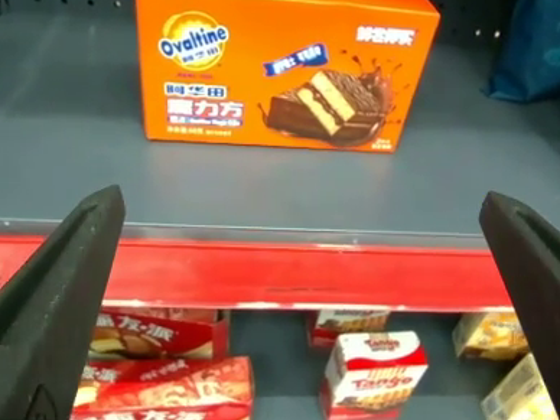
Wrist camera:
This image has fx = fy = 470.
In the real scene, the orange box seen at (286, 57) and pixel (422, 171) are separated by 12.3cm, point to point.
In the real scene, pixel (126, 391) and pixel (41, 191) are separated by 29.8cm, point to point.
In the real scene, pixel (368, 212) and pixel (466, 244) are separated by 6.1cm, point to point.
